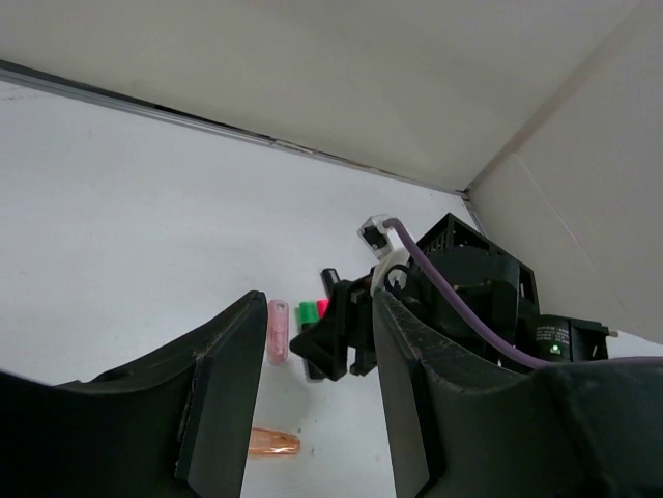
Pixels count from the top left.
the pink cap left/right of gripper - Left
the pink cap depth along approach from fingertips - 17 centimetres
